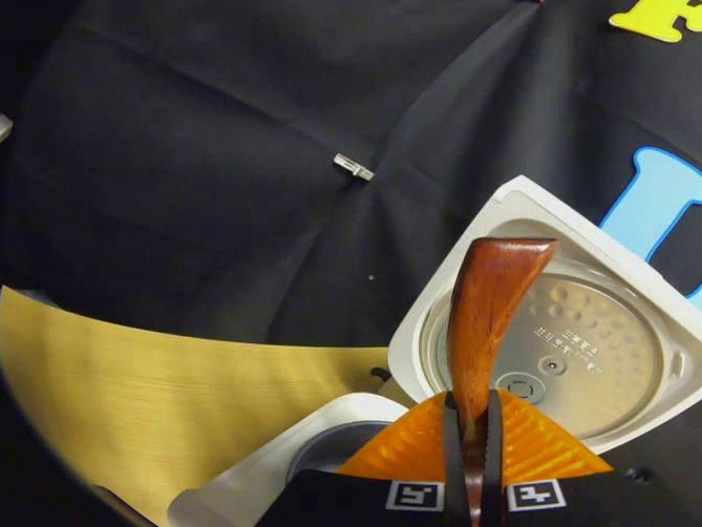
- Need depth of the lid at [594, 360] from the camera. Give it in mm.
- about 180 mm
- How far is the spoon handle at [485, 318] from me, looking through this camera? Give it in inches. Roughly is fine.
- about 4 in
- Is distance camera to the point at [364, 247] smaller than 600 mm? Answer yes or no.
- no
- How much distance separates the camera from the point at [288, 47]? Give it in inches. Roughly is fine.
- about 26 in
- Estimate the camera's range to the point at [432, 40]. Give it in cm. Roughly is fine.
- about 57 cm
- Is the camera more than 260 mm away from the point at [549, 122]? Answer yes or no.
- yes
